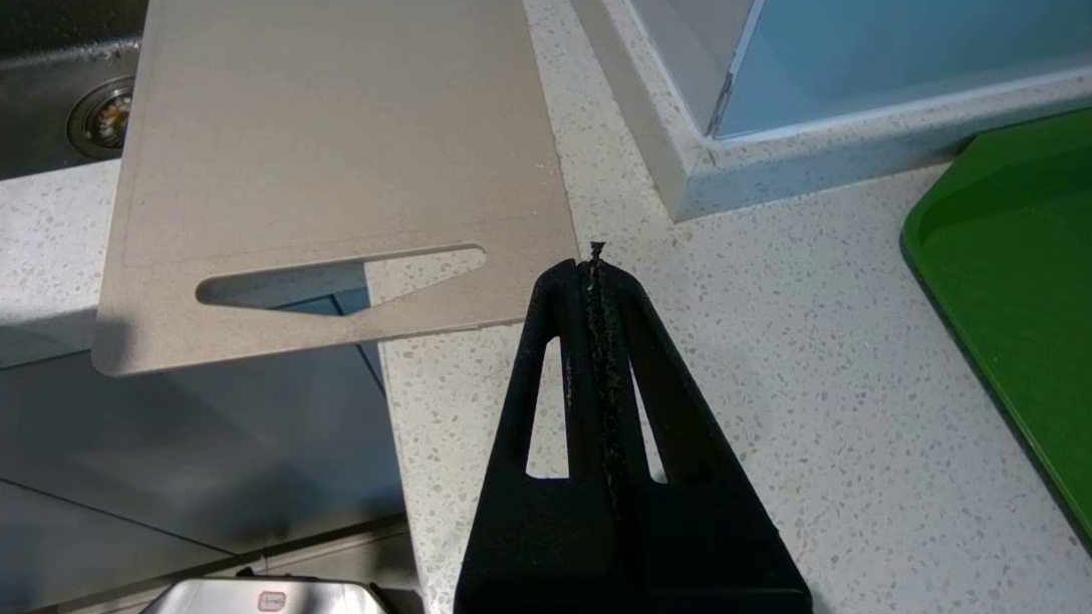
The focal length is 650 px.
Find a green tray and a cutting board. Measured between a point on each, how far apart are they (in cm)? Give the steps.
Green tray: pixel (1032, 236), depth ~ 34.6 cm
Cutting board: pixel (341, 140), depth ~ 37.0 cm
Gap in the image plane ~ 38.2 cm
Depth gap = 37.0 - 34.6 = 2.4 cm
Distance = sqrt(gap in the image plane**2 + depth gap**2) = sqrt(38.2**2 + 2.4**2) = 38.3 cm
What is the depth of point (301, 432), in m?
0.581
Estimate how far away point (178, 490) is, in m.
0.631
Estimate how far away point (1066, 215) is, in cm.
35.3
